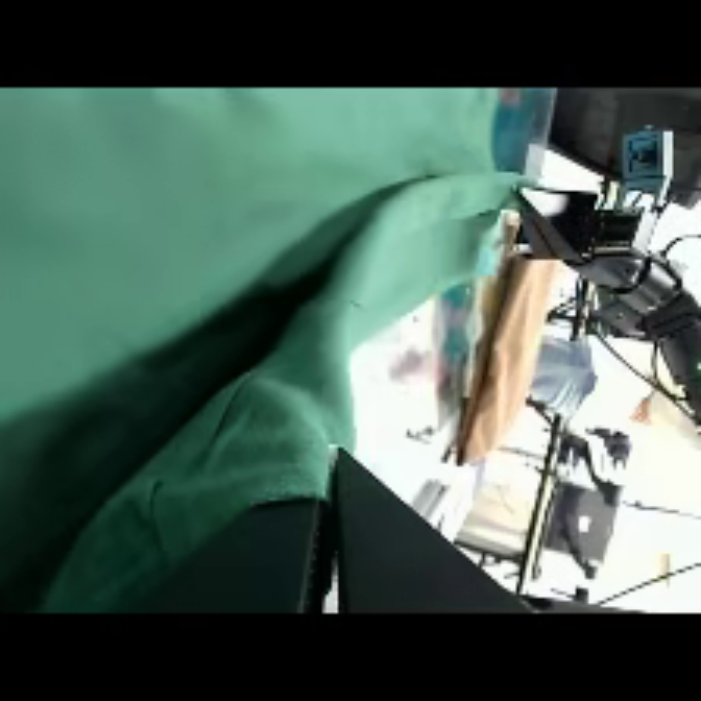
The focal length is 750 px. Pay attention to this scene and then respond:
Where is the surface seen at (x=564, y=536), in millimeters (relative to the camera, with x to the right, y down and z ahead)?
(951, 697, 2999)

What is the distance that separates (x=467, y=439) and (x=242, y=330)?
0.676 meters

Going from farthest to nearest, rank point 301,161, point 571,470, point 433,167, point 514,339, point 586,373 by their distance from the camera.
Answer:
point 571,470 → point 586,373 → point 514,339 → point 433,167 → point 301,161

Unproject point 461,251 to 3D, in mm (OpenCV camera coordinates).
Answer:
(131, -107, 730)

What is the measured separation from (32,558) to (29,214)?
0.120m

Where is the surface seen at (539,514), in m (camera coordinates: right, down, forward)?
(0.804, 0.575, 2.834)

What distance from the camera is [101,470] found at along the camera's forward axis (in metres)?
0.283

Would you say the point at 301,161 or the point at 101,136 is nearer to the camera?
the point at 101,136

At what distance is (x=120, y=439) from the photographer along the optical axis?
289 millimetres

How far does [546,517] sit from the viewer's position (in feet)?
9.592

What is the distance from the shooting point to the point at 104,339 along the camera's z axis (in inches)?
10.42

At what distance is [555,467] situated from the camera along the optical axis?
9.081ft

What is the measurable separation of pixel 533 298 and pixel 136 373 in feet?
2.284

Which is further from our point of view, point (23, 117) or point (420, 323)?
point (420, 323)

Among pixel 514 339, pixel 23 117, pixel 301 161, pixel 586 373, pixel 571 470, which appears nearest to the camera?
pixel 23 117

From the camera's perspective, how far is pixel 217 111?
287 millimetres

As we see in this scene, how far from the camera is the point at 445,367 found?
0.818m

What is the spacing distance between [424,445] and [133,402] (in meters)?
0.564

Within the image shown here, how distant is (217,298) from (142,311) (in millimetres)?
51

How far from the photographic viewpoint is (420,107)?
1.689 feet

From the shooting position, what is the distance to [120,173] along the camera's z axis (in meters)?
0.246

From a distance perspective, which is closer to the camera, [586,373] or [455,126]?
[455,126]

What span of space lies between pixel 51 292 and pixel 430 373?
1.847 ft
